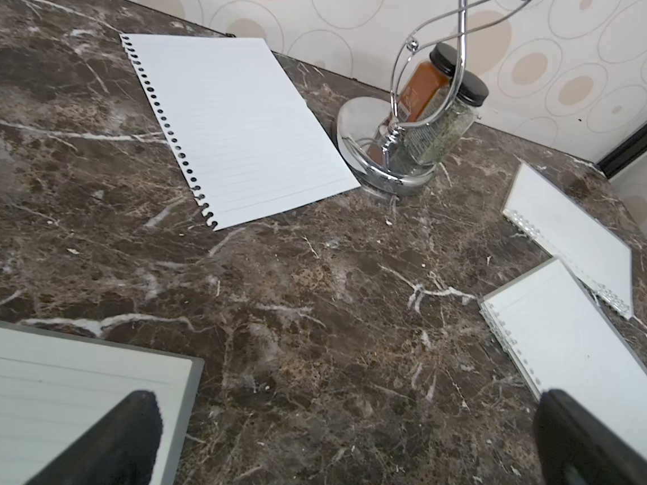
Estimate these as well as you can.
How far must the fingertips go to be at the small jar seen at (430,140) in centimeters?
37.7 cm

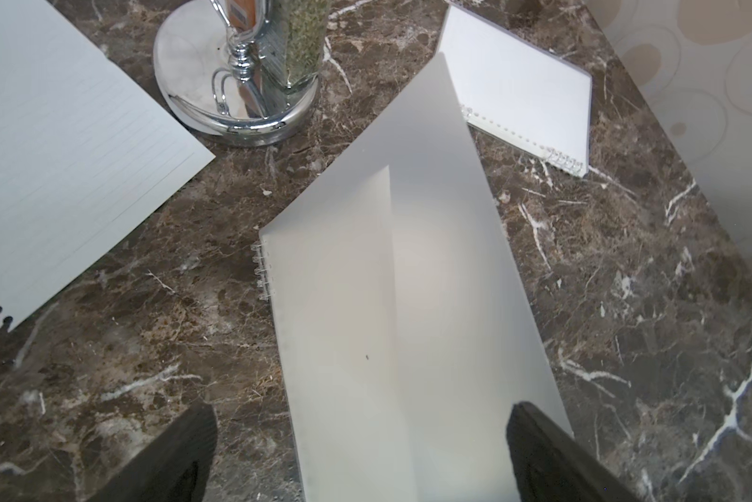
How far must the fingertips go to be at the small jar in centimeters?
24.4 cm

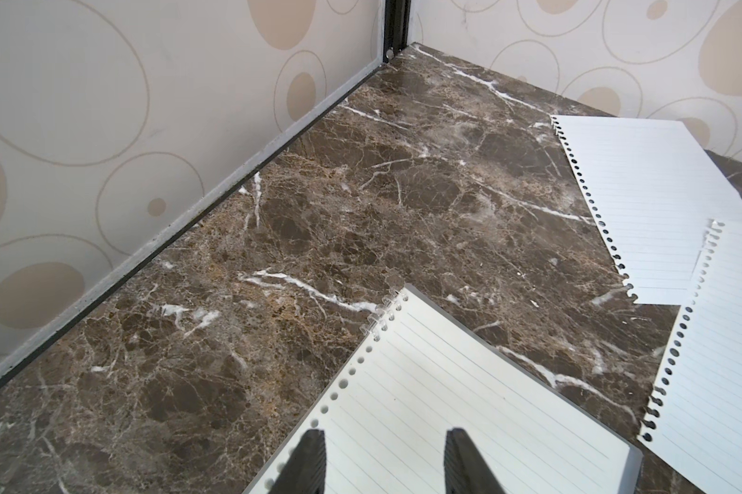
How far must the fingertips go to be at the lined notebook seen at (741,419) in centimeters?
28.6 cm

